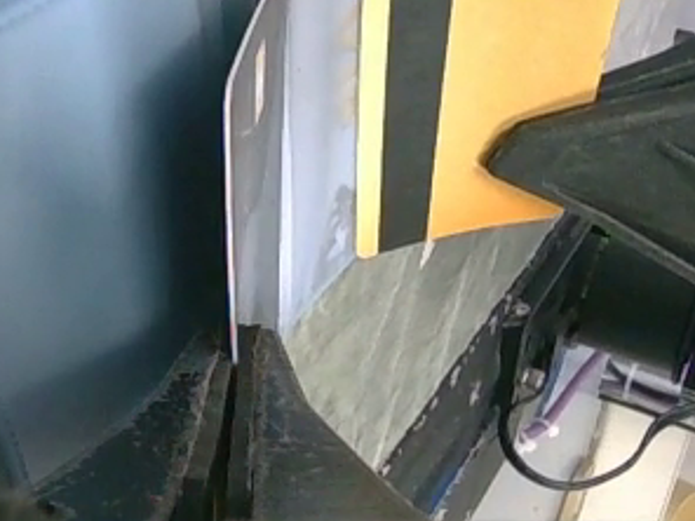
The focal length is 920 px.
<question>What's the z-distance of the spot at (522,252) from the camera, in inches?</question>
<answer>16.1 inches</answer>
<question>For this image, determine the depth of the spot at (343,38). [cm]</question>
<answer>17.4 centimetres</answer>
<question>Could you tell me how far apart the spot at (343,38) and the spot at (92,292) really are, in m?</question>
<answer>0.075 metres</answer>
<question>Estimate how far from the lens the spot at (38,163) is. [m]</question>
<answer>0.110 metres</answer>
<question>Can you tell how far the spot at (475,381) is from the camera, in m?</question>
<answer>0.391 metres</answer>
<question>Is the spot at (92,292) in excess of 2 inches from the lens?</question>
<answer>yes</answer>
